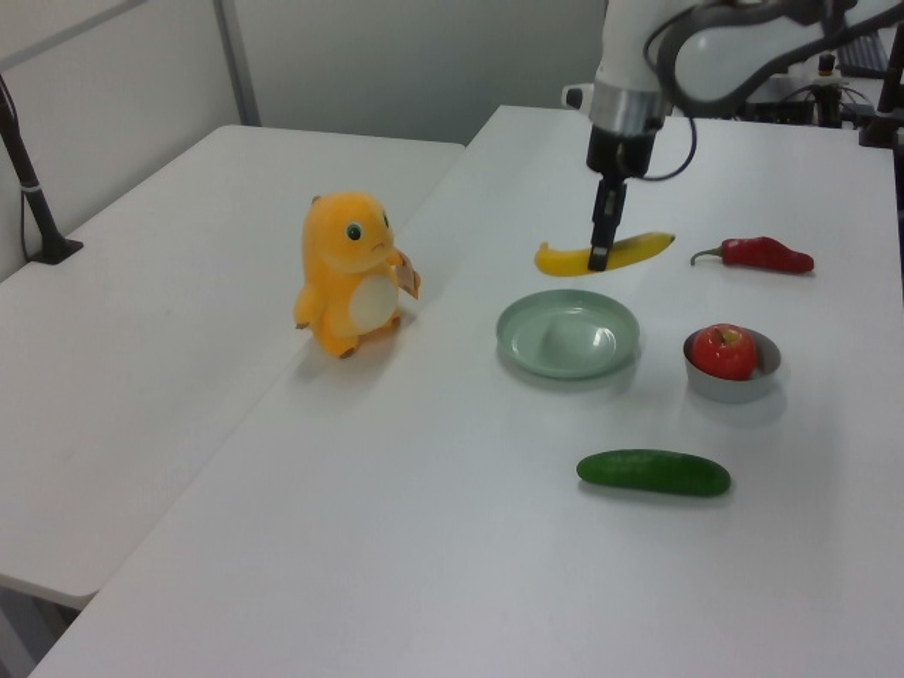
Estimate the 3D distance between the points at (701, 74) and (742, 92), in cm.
4.6
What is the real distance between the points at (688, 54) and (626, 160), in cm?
18.1
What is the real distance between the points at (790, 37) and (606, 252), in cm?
34.3
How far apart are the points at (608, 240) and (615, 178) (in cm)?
7.6
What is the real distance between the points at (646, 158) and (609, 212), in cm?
7.7
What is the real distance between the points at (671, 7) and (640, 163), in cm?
17.4
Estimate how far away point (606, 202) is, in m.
1.011
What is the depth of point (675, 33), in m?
0.847
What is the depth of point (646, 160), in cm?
100.8
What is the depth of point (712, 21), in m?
0.824
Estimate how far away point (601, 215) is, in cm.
100.6
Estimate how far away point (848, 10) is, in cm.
78.5
